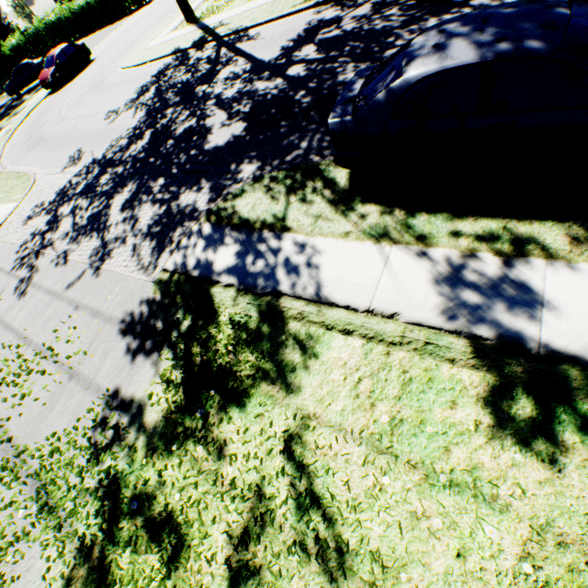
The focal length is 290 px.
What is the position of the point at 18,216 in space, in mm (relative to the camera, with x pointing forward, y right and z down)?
(10953, -10251, -2892)

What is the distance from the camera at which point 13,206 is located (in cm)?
1162

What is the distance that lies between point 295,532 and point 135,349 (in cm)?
387

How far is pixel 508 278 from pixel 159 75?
17.5 meters

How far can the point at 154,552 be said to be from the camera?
3.34 metres

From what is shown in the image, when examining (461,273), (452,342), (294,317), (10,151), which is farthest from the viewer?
(10,151)

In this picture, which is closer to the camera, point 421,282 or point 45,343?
point 421,282

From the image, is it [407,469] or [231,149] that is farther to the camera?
[231,149]

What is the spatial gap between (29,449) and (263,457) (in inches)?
168

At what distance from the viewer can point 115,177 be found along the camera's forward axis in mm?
9500

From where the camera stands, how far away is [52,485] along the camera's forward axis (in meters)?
4.30

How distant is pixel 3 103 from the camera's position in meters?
31.6

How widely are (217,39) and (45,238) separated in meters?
12.0

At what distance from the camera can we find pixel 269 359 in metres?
4.16

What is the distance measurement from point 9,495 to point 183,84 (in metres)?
14.1

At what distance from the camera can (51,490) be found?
424 centimetres

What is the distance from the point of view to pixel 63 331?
6281 millimetres

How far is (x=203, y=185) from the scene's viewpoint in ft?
23.9

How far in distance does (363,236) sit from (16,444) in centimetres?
685

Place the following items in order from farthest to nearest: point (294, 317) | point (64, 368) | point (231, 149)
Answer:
1. point (231, 149)
2. point (64, 368)
3. point (294, 317)

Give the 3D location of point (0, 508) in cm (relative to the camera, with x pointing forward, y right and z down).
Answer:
(444, -443, 324)

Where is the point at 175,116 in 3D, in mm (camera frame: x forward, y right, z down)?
(10531, -4229, -6368)
